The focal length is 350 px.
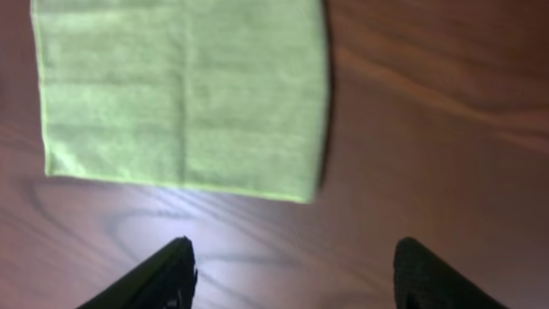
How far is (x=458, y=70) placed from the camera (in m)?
0.290

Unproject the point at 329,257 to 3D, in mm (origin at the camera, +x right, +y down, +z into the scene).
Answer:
(53, 99, 337)

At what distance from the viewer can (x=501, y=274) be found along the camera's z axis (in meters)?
0.314

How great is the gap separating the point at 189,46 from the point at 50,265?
0.279 metres

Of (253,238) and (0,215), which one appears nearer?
(253,238)

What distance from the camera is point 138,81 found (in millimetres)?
333

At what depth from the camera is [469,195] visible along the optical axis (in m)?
0.306

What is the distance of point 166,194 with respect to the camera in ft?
1.146

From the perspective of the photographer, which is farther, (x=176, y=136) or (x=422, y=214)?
(x=176, y=136)

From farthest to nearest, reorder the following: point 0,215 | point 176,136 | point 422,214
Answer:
point 0,215, point 176,136, point 422,214

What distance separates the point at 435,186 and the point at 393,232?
0.057 meters

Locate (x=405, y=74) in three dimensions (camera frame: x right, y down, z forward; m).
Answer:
(0.115, -0.071, 0.297)

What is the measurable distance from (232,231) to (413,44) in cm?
24.1

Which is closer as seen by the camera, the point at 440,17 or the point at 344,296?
the point at 440,17

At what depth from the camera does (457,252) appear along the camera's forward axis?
1.041 feet

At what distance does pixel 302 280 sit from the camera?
0.345 meters

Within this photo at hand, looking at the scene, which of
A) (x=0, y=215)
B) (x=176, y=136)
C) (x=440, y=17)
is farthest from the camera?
(x=0, y=215)

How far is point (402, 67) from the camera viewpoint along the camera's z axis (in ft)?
0.971

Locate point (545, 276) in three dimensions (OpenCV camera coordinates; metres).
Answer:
(0.248, 0.112, 0.309)

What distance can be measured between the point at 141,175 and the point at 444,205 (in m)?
0.290

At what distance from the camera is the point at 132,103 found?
338 millimetres

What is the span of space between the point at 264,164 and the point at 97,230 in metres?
0.190

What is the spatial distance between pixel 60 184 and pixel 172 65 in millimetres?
173
